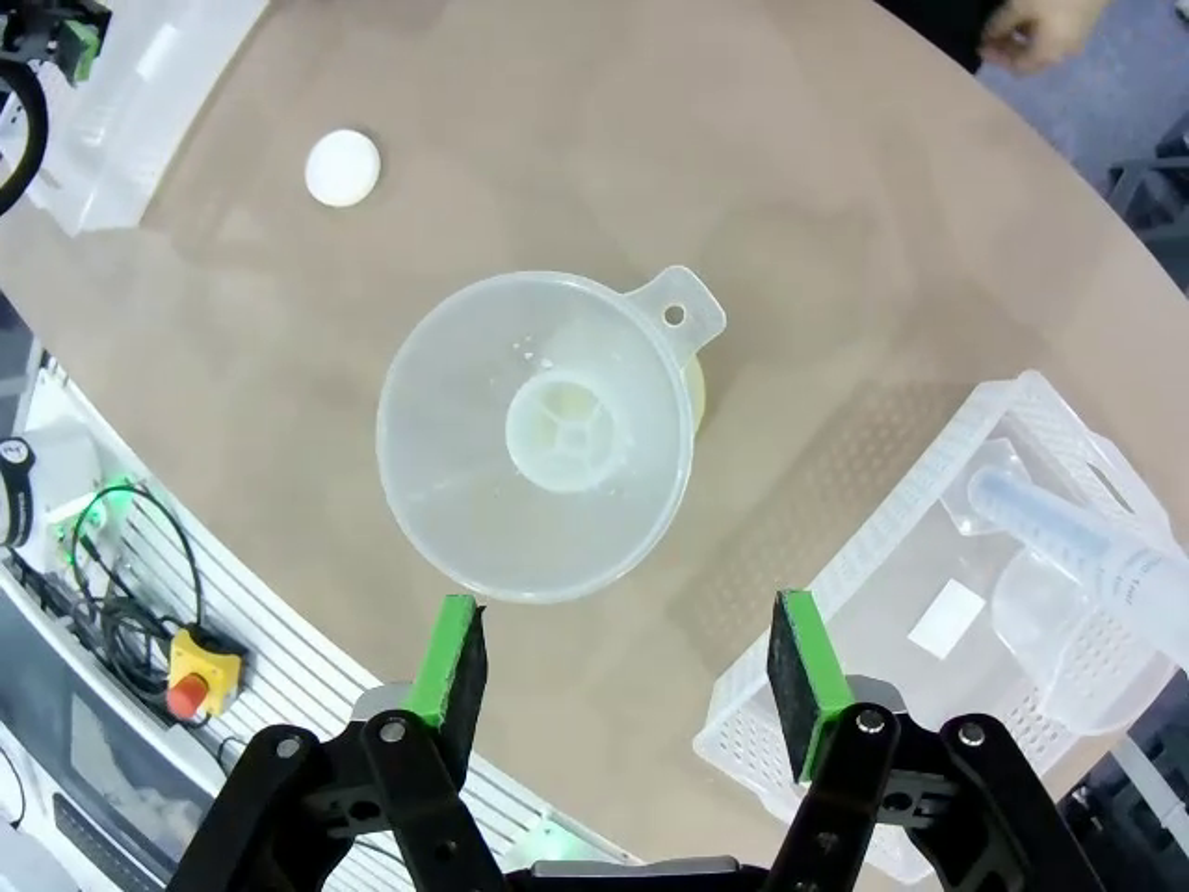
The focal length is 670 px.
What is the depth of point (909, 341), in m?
0.379
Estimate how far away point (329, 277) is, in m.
0.426
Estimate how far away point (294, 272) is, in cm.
43.0
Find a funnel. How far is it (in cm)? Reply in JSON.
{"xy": [539, 437], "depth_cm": 25.1}
